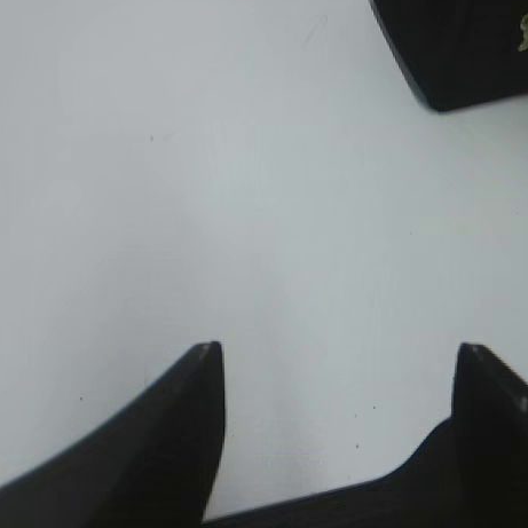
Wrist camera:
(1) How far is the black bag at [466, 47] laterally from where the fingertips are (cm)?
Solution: 9.9 cm to the right.
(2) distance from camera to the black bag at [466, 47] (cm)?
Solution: About 42.1 cm.
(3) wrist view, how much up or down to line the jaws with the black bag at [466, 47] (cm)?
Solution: 5.1 cm up.
